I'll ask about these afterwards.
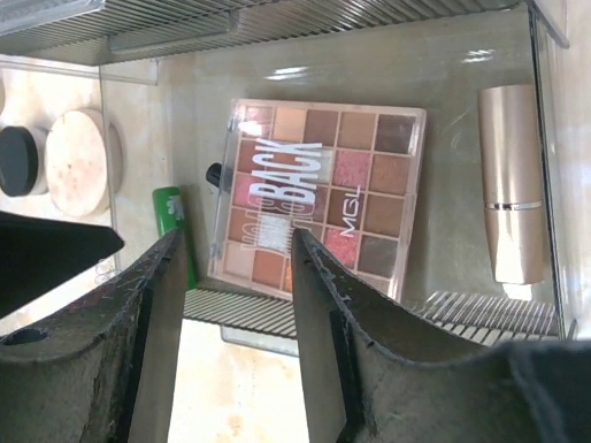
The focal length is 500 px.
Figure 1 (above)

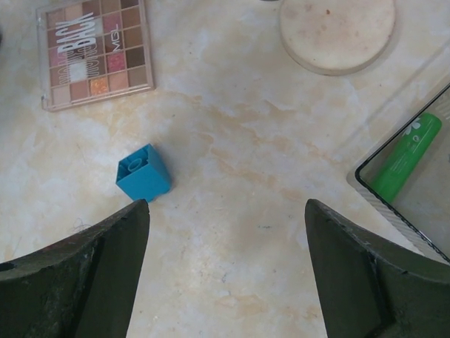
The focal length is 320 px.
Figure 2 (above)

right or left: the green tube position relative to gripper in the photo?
Right
